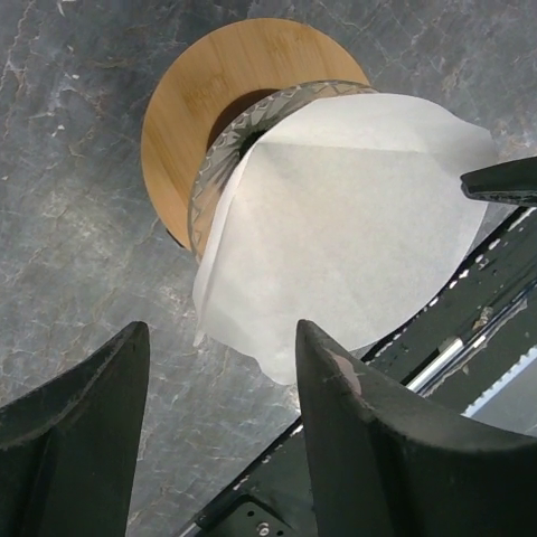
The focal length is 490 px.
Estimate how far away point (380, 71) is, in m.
0.33
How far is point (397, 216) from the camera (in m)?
0.19
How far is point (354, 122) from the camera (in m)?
0.17
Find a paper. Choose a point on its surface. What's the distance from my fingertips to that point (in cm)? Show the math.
Where the fingertips would meet: at (220, 330), depth: about 14.9 cm
Paper: at (342, 232), depth: about 20.1 cm
Forward = object depth - fingertip depth = 20.1 - 14.9 = 5.2 cm
Right of the fingertips: about 5.0 cm
Down from the fingertips: about -3.4 cm
Straight-line distance = sqrt(forward^2 + right^2 + down^2) = sqrt(5.2^2 + 5.0^2 + (-3.4)^2) = 8.0 cm
